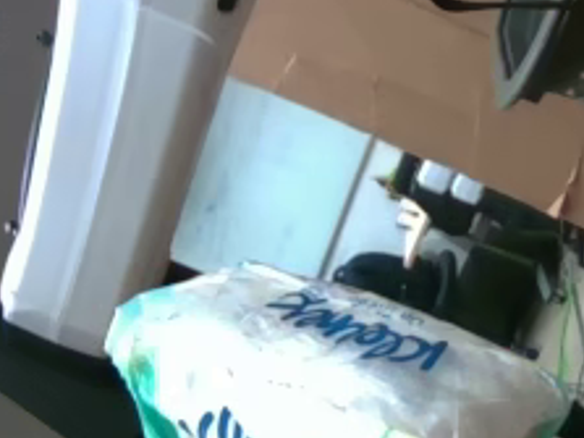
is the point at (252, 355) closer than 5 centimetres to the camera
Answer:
No.
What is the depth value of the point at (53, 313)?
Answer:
~0.37 metres.
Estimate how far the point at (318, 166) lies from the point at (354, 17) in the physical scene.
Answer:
~3.66 metres.
